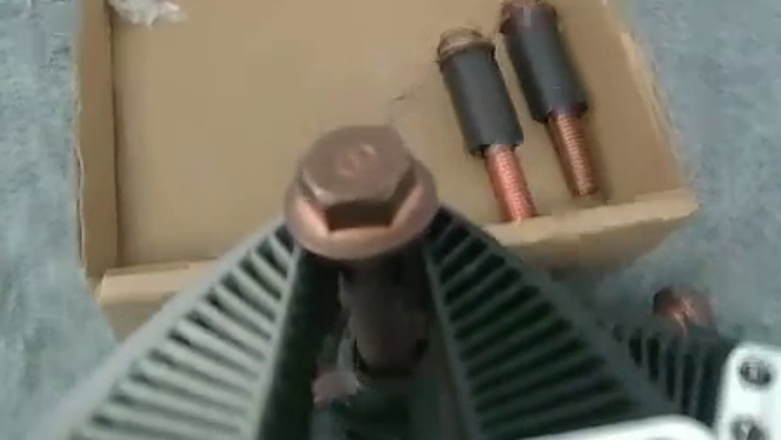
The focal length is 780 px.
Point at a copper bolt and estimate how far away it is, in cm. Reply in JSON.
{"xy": [677, 303], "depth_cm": 22.2}
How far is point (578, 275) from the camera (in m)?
0.232
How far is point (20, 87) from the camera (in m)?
0.239
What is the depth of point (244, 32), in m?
0.263
